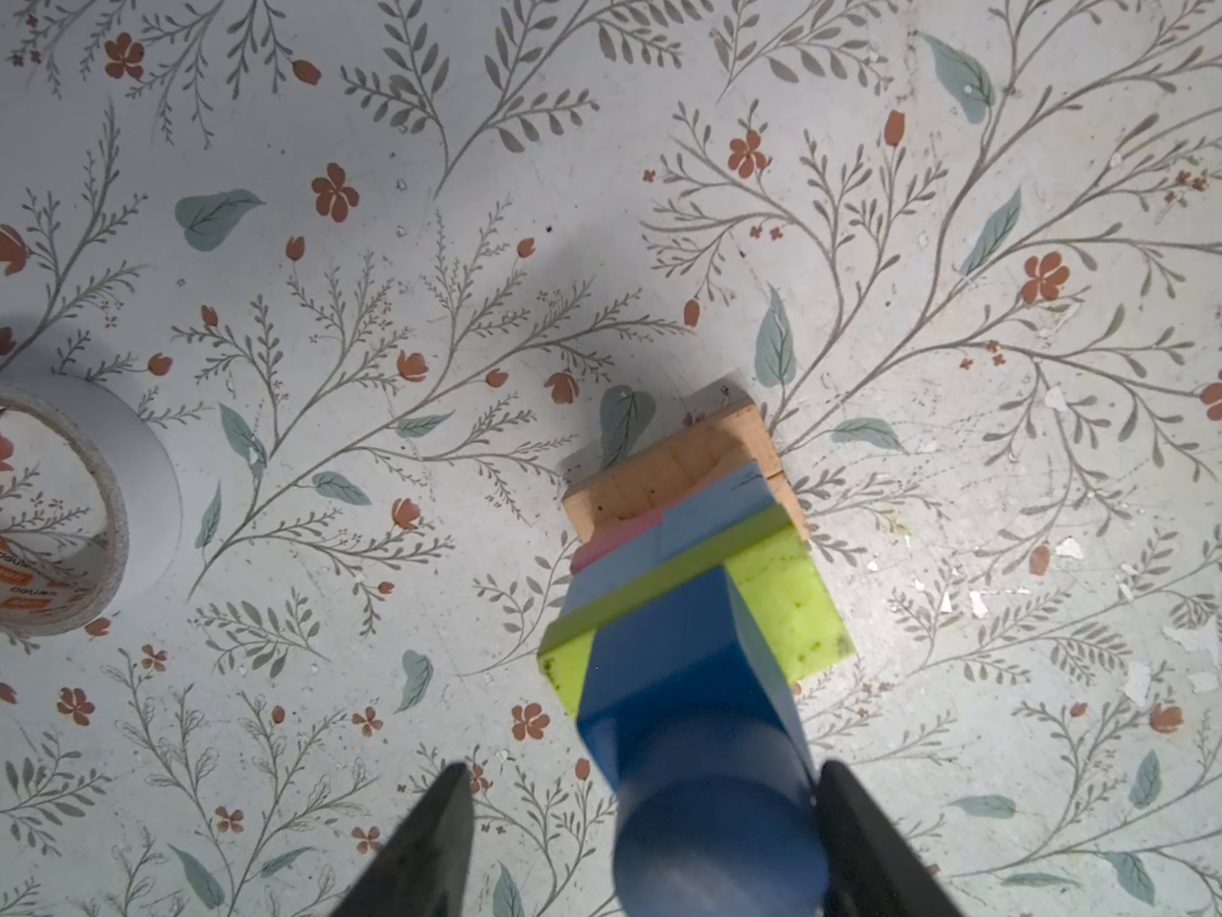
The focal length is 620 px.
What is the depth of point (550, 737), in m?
0.25
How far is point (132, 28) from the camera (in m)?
0.21
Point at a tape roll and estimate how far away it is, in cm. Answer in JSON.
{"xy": [32, 489], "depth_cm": 24.6}
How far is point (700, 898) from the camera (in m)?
0.09
